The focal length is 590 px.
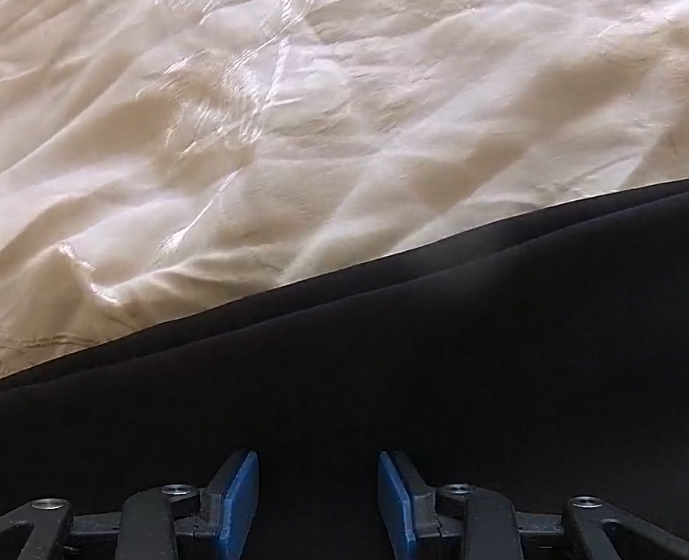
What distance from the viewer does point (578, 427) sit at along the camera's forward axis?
0.133 m

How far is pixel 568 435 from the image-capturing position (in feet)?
0.435

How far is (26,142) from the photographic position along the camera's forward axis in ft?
0.589

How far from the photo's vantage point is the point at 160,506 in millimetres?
90

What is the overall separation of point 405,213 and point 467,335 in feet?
0.132

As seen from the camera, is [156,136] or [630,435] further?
[156,136]

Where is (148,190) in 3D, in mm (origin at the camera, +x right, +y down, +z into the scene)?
(-58, -27, 167)

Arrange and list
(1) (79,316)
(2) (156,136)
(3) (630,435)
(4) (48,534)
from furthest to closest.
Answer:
1. (2) (156,136)
2. (1) (79,316)
3. (3) (630,435)
4. (4) (48,534)

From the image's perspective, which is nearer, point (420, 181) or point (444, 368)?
point (444, 368)

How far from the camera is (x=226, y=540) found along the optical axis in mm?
93

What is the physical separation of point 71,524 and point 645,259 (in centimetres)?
14.3

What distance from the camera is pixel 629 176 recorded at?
6.36 inches

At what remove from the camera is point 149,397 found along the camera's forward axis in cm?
14.0

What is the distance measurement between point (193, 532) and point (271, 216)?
0.305 feet

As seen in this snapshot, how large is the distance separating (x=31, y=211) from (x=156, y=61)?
0.068m

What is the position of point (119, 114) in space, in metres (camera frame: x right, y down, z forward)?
(-0.074, -0.057, 0.180)

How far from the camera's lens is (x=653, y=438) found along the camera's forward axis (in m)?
0.129

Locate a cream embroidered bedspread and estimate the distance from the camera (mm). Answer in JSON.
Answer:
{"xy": [207, 38], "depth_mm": 191}
